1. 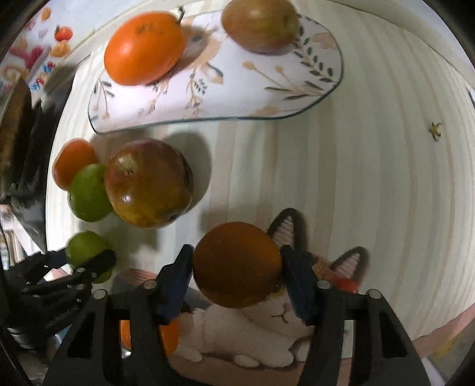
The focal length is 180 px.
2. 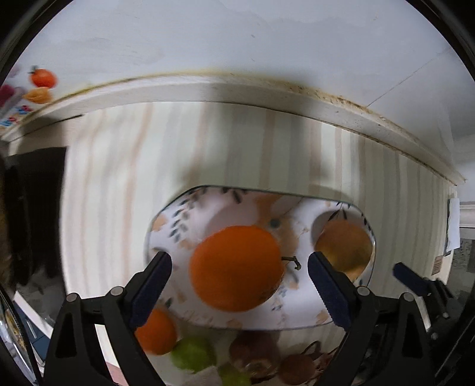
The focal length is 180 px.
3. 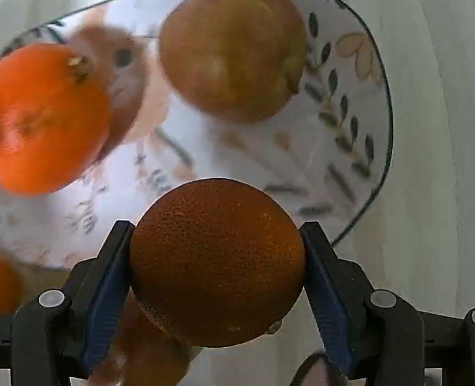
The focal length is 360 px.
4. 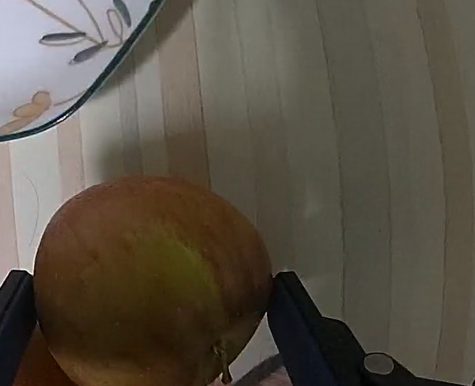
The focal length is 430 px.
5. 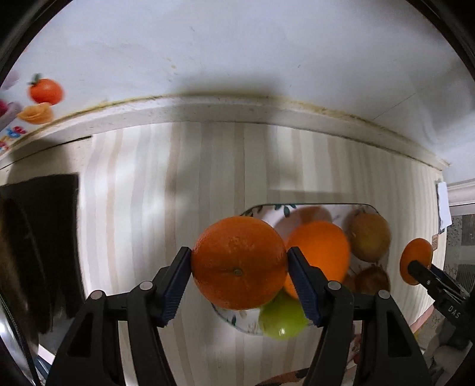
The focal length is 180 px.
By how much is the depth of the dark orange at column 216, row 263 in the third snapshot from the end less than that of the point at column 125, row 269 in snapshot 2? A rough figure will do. 9 cm.
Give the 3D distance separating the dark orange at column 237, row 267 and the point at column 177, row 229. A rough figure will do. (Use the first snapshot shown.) ~8 cm.
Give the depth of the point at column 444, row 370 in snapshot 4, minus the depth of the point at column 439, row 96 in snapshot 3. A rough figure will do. -3 cm.
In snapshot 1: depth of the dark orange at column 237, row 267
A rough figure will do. ~9 cm.
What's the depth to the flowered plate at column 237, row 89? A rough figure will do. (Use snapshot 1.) ~13 cm.
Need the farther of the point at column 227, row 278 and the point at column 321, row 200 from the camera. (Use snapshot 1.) The point at column 321, row 200.
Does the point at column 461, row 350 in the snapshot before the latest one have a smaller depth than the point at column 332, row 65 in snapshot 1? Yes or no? No.
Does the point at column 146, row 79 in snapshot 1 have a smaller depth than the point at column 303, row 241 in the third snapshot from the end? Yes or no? No.
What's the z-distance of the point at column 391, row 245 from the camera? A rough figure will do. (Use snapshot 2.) ~20 cm.
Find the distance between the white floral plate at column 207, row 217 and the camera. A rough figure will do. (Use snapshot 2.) ~18 cm.
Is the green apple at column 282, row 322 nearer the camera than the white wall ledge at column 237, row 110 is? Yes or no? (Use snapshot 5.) Yes.
